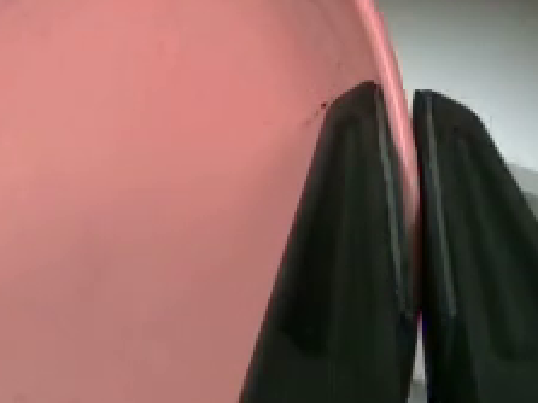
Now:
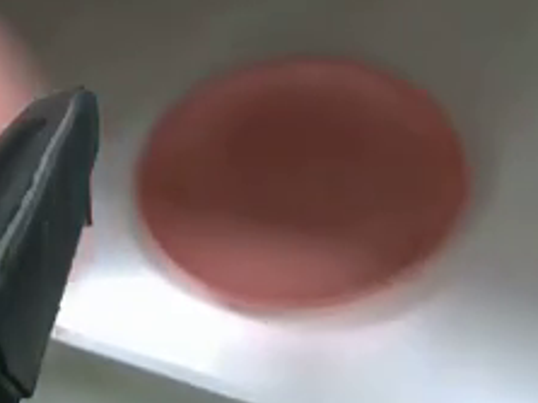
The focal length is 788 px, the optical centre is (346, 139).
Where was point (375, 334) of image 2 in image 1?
out of view
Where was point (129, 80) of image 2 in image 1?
out of view
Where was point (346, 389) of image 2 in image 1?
out of view
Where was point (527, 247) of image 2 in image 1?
out of view
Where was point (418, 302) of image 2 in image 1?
out of view
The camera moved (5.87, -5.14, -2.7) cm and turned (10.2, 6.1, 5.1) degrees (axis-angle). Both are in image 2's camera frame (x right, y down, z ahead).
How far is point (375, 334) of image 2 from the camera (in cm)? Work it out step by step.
Same point in image 1: out of view, so can't triangulate
Depth ≈ 34.5 cm
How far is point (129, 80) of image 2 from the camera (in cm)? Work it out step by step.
Same point in image 1: out of view, so can't triangulate
Depth ≈ 47.7 cm
